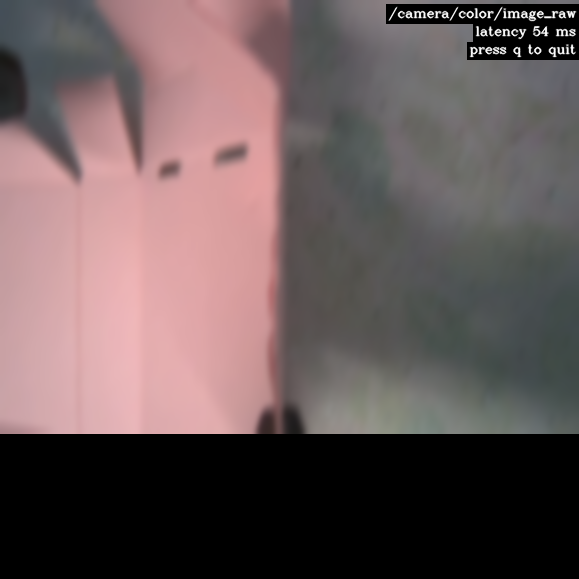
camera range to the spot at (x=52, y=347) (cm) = 16.4
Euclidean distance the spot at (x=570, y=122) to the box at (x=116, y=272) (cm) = 23.2
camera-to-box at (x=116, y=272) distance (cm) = 16.4
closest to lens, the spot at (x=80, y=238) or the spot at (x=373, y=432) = spot at (x=373, y=432)
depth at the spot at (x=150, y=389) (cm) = 14.8
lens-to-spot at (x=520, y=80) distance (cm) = 15.2
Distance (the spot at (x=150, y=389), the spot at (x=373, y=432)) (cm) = 11.5
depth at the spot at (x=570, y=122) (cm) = 14.8
